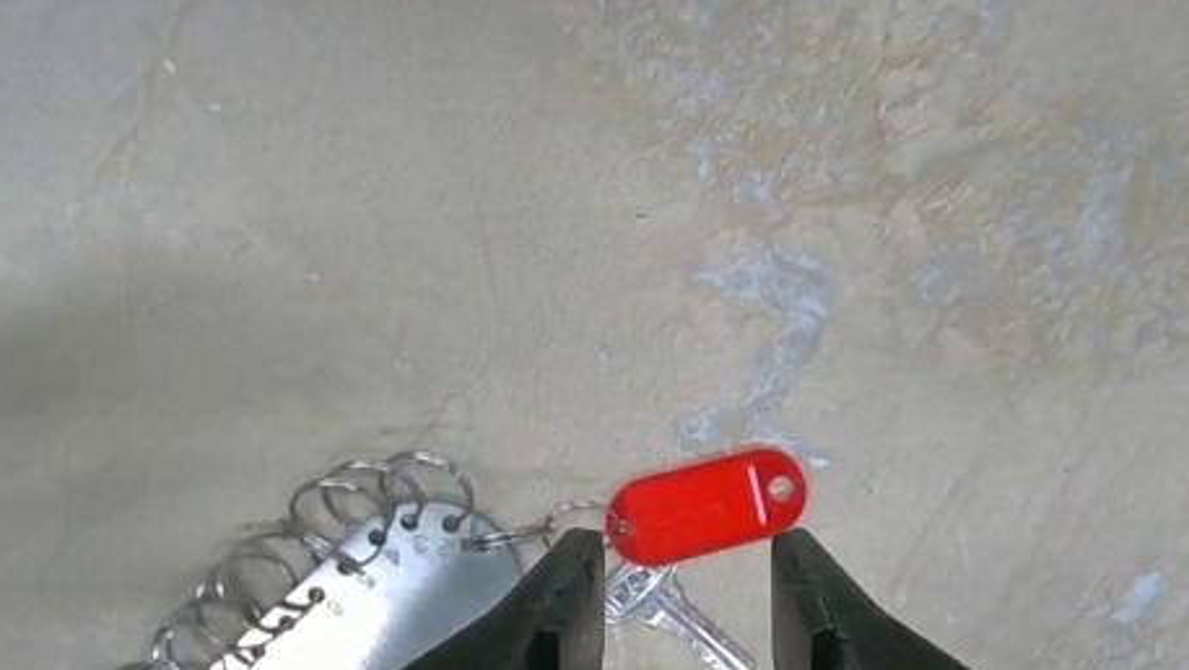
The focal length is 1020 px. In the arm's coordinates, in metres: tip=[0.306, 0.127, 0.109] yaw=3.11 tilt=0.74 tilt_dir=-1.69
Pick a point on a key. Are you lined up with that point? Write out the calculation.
Key: at (678, 614)
Spot straight below the gripper: (659, 449)
Offset right in the picture ~ 0.004 m
Offset up in the picture ~ -0.042 m
Picture right, in the arm's axes = (cos(yaw), sin(yaw)) = (cos(3.11), sin(3.11)) = (-1.000, 0.032)
Picture up, in the arm's axes = (-sin(yaw), cos(yaw)) = (-0.032, -1.000)
Move = offset right * picture right + offset up * picture up = 0.004 * (-1.000, 0.032) + (-0.042) * (-0.032, -1.000) = (-0.003, 0.042) m
New position = tip + move = (0.306, 0.127) + (-0.003, 0.042) = (0.303, 0.169) m
Distance to move = sqrt((-0.003)**2 + 0.042**2) = 0.042 m
Lined up (within 0.02 m)? 0.042 >= 0.02, so no
